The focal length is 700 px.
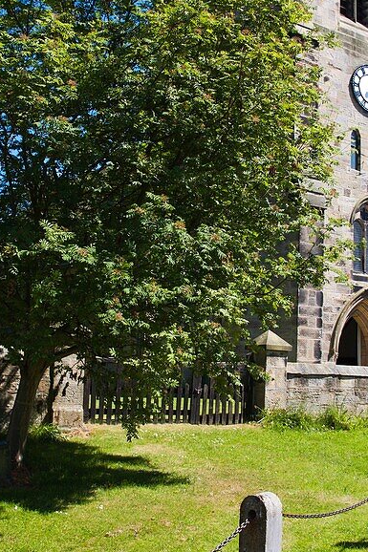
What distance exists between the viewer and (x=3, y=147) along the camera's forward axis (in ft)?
29.7

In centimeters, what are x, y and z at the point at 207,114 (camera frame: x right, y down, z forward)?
(32, -215, 913)

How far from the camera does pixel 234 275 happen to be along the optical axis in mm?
9050

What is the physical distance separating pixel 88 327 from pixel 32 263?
1.08 meters

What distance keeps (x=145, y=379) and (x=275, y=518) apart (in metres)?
3.80

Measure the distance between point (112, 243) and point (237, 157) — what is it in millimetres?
2162

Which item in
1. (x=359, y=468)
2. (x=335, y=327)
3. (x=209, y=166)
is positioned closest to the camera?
(x=209, y=166)

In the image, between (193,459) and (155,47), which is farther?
(193,459)

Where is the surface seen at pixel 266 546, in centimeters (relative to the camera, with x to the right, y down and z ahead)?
(55, 181, 485)

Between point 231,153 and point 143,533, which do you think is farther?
point 231,153

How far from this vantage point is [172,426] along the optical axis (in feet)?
45.9

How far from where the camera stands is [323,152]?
11521mm

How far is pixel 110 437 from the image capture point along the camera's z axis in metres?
12.9

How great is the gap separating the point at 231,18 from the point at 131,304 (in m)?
4.77

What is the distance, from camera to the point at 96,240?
27.9 ft

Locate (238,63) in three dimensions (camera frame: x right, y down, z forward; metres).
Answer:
(0.74, -2.89, 9.29)

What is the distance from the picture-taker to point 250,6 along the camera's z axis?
10.1 m

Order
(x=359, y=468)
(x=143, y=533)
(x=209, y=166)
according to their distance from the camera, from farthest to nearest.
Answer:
(x=359, y=468) → (x=209, y=166) → (x=143, y=533)

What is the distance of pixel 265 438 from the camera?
1333 centimetres

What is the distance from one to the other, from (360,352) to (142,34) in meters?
16.4

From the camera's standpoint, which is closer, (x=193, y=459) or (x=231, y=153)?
(x=231, y=153)

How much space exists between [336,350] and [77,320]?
1297cm

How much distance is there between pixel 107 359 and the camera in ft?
36.3
